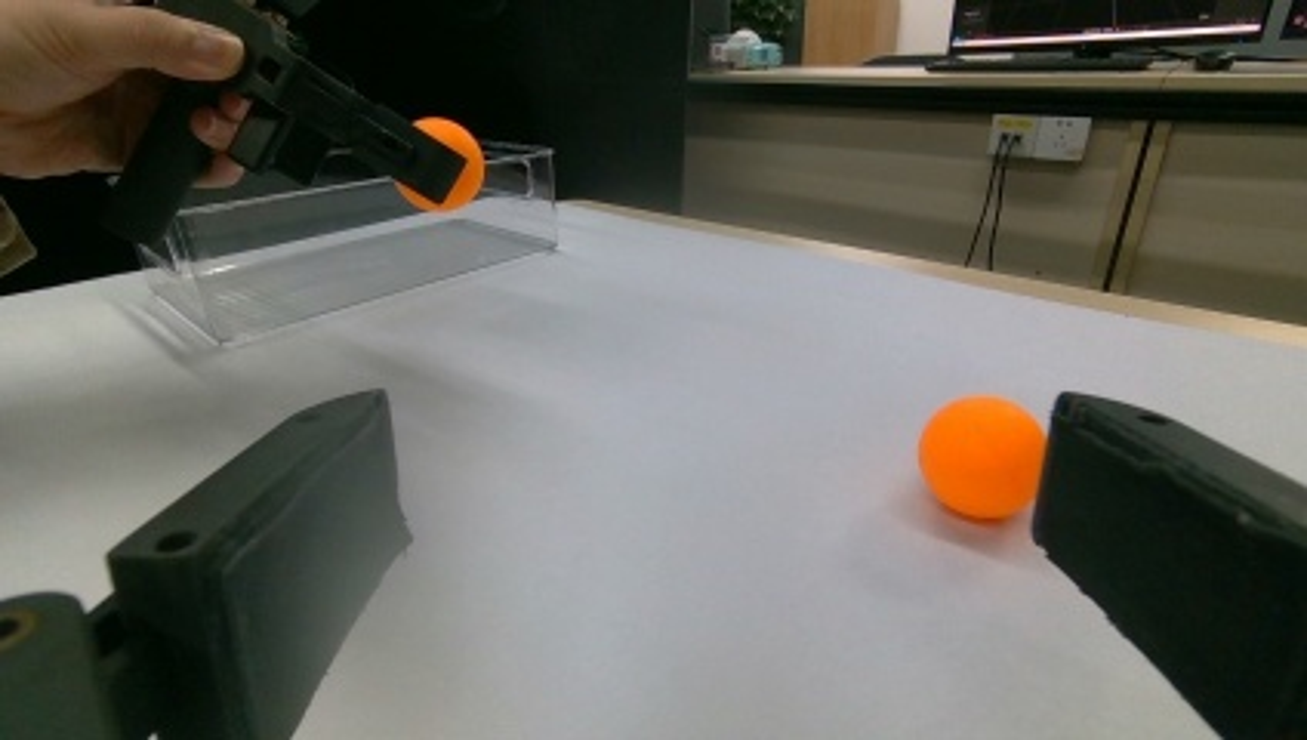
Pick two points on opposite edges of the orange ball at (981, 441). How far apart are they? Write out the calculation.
Real size ≈ 3.9 cm
Edge pixels: (981, 396), (981, 519)
Size in the image = 519 - 396 = 123 px
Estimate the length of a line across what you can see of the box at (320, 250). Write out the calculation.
Real size ≈ 26.5 cm
Edge pixels: (153, 287), (554, 200)
Size in the image = sqrt((554 - 153)^2 + (287 - 200)^2) = 410 px
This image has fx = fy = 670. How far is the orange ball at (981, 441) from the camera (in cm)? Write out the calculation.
Distance from the camera = focal length * real size / size in the image = 670 * 3.9 / 123 = 21.2 cm
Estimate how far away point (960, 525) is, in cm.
22.0
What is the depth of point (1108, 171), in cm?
129.9
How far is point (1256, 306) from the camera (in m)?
1.214
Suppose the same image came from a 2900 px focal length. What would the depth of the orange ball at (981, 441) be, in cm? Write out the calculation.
Distance from the camera = focal length * real size / size in the image = 2900 * 3.9 / 123 = 92.0 cm
